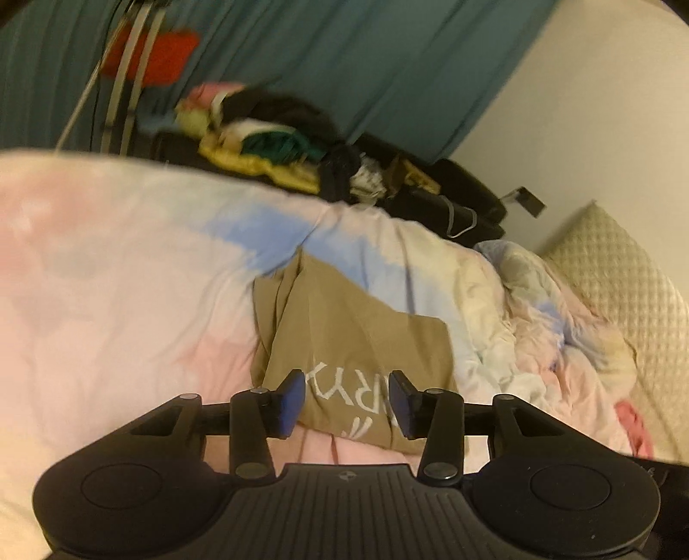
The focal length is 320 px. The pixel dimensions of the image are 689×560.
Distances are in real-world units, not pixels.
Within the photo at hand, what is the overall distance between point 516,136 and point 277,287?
1683 mm

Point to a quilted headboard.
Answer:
[624, 280]

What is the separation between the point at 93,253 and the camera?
0.950 ft

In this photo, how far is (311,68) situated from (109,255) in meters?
1.239

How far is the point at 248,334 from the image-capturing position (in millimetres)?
358

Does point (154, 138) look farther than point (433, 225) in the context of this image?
No

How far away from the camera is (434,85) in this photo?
1.362m

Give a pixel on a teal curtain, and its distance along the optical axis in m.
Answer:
(344, 51), 1.097 m

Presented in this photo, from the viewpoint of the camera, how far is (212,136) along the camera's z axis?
923 millimetres

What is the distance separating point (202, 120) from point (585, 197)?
1.681 metres

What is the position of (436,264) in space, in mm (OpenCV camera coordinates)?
(188, -62, 671)

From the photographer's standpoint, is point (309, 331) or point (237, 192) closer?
point (309, 331)

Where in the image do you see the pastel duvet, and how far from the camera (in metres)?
(107, 280), 0.285 metres

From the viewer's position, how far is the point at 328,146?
3.667ft

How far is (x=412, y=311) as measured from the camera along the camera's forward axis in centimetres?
54.1

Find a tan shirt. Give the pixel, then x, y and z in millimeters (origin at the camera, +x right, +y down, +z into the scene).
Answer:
(344, 327), at (-6, 39, 362)

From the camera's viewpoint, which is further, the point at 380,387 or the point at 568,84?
the point at 568,84

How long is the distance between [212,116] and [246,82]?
33.7 cm

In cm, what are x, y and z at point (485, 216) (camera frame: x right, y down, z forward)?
(68.4, -38.8, 147.4)

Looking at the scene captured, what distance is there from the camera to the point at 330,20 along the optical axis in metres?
0.967

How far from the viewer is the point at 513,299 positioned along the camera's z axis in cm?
79.7
